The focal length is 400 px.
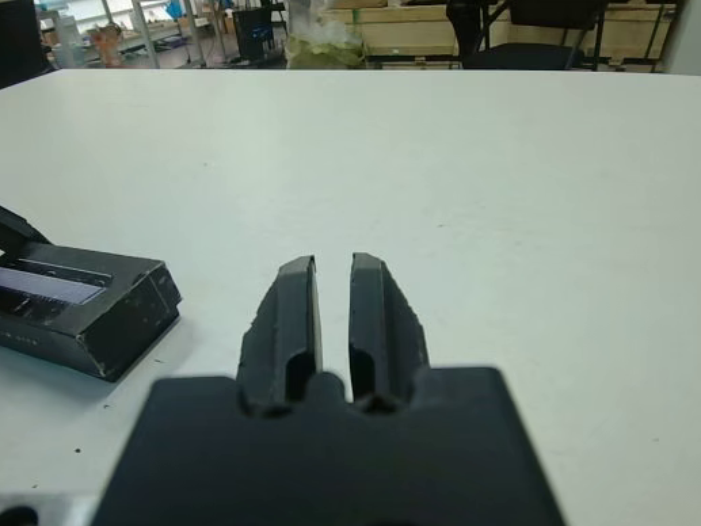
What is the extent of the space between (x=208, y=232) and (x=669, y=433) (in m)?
0.27

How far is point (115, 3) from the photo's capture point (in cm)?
419.8

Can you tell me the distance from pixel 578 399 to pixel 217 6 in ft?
16.31

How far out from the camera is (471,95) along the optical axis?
20.46 inches

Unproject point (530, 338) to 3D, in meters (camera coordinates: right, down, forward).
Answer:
(0.082, 0.035, 0.185)

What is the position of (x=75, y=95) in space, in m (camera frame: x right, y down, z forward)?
(-0.469, -0.285, 0.681)

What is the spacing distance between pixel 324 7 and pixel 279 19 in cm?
179.6

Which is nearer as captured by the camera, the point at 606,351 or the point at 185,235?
the point at 606,351

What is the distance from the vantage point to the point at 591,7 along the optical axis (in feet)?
6.39

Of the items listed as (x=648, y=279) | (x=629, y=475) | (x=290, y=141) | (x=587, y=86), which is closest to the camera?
(x=629, y=475)

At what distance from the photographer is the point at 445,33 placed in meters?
2.43

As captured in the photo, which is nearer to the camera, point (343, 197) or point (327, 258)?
point (327, 258)

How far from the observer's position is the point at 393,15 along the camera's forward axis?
2515 millimetres

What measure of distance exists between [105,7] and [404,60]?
3.50 meters

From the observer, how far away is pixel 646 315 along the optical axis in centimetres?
19.4

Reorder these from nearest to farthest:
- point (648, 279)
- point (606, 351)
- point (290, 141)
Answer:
point (606, 351), point (648, 279), point (290, 141)

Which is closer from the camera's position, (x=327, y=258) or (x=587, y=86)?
(x=327, y=258)

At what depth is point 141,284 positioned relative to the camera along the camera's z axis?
7.59 inches

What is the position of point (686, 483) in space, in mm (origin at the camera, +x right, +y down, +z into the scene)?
(111, 73, 130)

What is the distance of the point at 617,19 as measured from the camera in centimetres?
223.0

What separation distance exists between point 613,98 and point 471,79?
184mm

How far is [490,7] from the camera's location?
223.7 centimetres

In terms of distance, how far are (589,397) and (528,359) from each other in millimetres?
26
